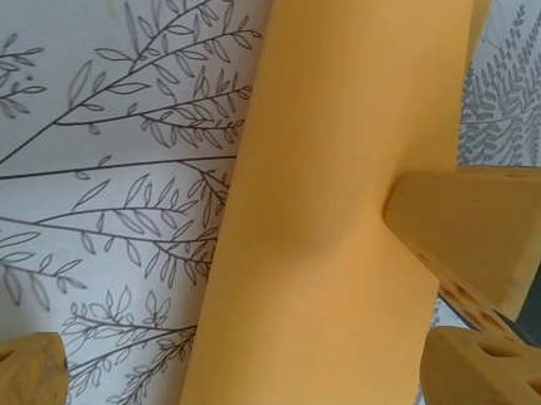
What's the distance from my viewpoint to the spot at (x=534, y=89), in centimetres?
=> 24.5 centimetres
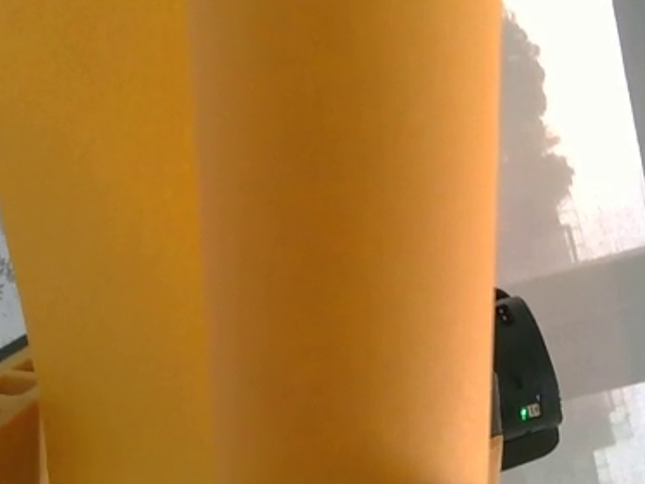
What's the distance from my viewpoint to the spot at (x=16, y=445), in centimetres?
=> 13.3 centimetres
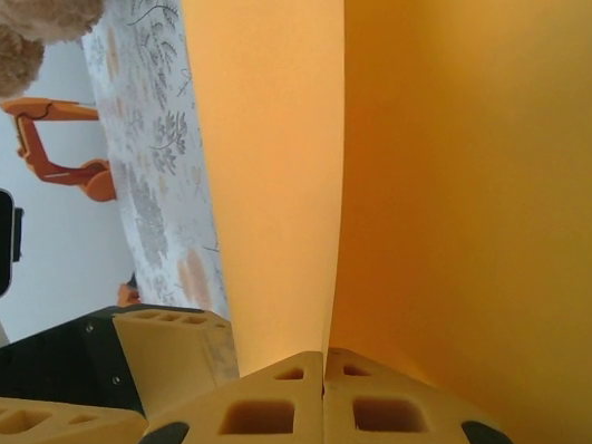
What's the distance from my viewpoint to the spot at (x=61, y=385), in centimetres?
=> 18.3 centimetres
